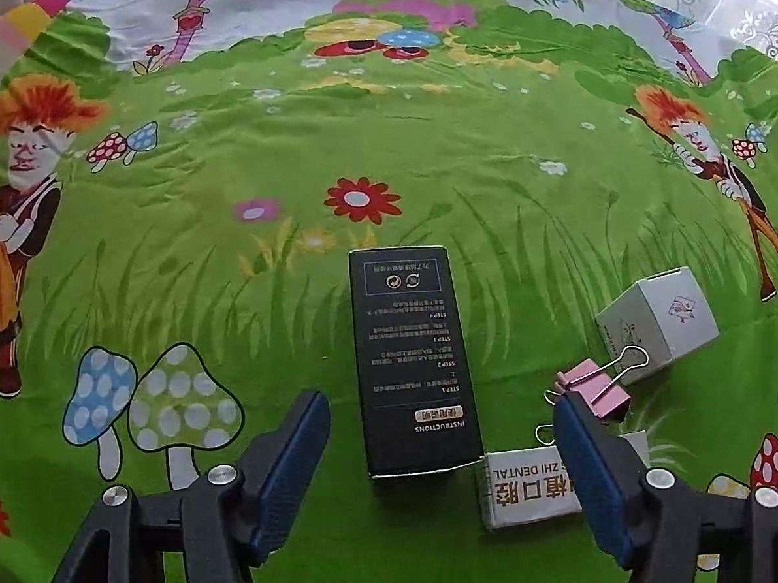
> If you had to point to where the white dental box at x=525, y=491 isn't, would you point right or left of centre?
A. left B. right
A
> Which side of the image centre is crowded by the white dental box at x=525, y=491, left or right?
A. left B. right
B
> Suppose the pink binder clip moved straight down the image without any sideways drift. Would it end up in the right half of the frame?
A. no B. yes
B
